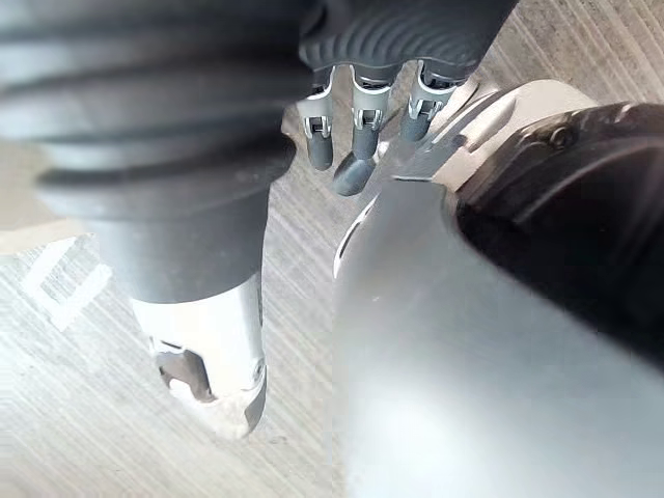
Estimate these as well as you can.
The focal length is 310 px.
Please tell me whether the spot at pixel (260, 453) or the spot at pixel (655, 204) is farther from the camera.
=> The spot at pixel (260, 453)
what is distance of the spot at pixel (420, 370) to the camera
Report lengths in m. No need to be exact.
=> 0.09 m
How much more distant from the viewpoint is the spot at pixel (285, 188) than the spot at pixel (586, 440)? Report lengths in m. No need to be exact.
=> 0.56 m
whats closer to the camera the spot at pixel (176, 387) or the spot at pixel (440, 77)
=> The spot at pixel (176, 387)
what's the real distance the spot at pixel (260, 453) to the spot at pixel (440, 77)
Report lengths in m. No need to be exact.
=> 0.97 m
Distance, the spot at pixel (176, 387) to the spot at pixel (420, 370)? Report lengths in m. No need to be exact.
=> 0.07 m
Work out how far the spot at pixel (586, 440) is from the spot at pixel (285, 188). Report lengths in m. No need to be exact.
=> 0.60 m
